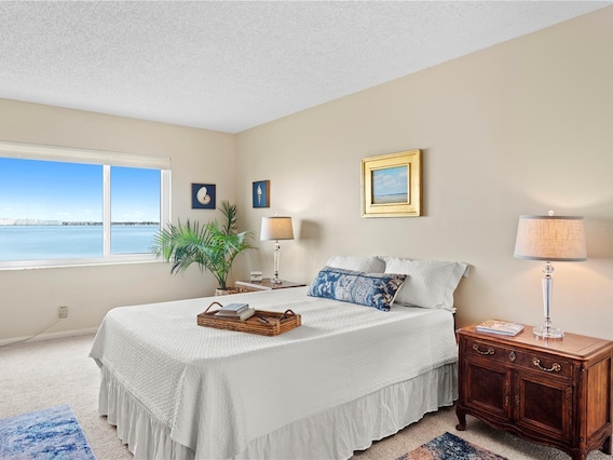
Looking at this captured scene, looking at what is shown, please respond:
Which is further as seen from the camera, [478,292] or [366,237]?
[366,237]

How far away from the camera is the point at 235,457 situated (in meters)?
1.91

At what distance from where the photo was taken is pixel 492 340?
248cm

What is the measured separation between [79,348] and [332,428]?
124 inches

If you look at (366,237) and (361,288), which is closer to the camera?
(361,288)

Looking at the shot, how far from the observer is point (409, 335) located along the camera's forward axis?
2672 millimetres

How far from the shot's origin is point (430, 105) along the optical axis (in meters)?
3.43

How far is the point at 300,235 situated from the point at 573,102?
2.87 meters

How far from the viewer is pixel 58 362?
3.82 m

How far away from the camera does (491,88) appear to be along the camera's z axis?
3.04m

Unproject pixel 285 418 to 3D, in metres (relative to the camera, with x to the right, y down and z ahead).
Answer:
(-0.10, 0.90, 2.03)

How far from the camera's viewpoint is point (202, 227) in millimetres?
5671

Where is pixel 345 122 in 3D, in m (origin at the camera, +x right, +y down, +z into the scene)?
(0.38, -1.05, 4.18)

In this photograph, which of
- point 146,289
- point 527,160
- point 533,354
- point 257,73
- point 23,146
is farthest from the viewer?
point 146,289

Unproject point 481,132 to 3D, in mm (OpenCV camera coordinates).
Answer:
(1264, -704, 3102)

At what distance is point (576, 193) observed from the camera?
2630 millimetres

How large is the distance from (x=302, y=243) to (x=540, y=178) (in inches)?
100

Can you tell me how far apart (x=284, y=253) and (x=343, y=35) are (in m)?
2.76

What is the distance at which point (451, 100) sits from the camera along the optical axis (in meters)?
3.29

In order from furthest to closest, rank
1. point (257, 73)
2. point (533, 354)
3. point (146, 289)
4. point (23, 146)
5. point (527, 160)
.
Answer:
point (146, 289), point (23, 146), point (257, 73), point (527, 160), point (533, 354)

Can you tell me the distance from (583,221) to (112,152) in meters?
4.62

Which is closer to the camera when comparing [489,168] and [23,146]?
[489,168]

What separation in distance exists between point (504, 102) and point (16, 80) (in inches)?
157
